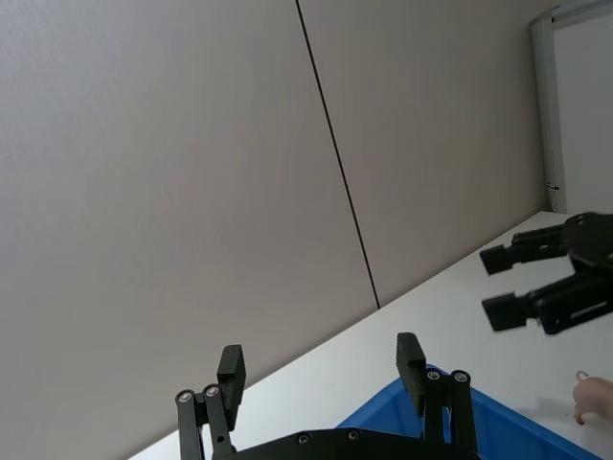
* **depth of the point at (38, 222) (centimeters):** 39.1
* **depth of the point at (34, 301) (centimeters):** 39.9
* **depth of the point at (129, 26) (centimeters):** 40.1
